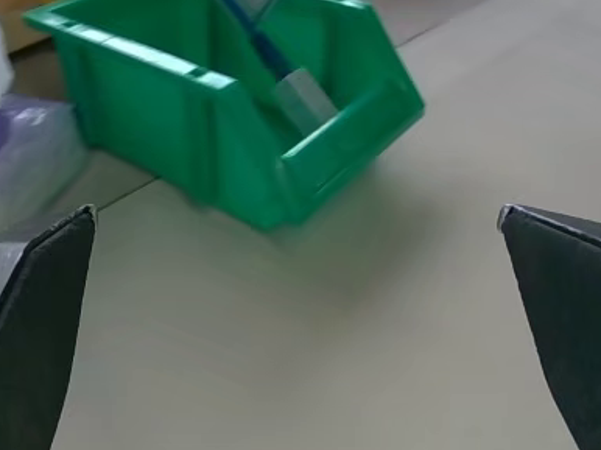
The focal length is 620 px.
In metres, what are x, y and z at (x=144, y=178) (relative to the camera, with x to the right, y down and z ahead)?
(-0.085, -0.025, 0.327)

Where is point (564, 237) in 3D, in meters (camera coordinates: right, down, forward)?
(0.038, 0.002, 0.091)

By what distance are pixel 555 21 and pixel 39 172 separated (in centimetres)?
41.6

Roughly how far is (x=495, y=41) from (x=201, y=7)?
23.3cm

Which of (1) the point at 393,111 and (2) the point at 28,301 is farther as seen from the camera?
(1) the point at 393,111

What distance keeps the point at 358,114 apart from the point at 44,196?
157 millimetres

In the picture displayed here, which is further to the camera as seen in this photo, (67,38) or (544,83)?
(544,83)

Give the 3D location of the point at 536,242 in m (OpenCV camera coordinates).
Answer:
(0.037, 0.003, 0.099)

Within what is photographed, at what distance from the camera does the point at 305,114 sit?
335 mm

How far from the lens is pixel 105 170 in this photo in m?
0.330

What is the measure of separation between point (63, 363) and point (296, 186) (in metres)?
0.186

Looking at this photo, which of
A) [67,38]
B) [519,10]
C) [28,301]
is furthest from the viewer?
[519,10]

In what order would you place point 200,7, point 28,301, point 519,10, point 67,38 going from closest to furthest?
point 28,301, point 67,38, point 200,7, point 519,10

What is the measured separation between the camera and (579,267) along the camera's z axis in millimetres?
87

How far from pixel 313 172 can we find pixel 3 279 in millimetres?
210

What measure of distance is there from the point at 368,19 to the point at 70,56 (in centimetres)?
15.3

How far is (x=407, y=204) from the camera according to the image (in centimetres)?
31.9

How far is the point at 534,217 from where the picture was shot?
99 mm

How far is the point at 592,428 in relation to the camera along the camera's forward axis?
0.084 m

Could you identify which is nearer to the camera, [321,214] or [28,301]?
[28,301]

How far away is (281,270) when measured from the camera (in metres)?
0.282

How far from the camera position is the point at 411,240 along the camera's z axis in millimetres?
299

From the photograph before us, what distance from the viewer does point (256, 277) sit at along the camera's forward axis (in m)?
0.278
